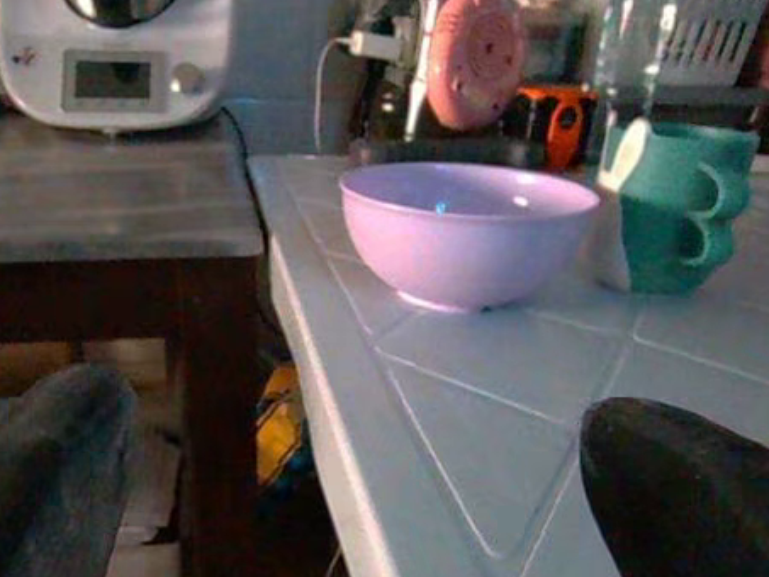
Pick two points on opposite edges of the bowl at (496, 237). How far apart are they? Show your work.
Real span ≈ 12.2 cm
Edges: (352, 237), (583, 237)
Span in pixels = 583 − 352 = 231 px
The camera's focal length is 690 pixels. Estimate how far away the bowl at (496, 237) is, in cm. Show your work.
Distance = focal length × real span / span in pixels = 690 × 12.2 / 231 = 36.4 cm
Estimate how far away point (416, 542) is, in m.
0.217
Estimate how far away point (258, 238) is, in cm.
52.8
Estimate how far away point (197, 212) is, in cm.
56.6
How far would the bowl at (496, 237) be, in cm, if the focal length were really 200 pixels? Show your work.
Distance = focal length × real span / span in pixels = 200 × 12.2 / 231 = 10.6 cm
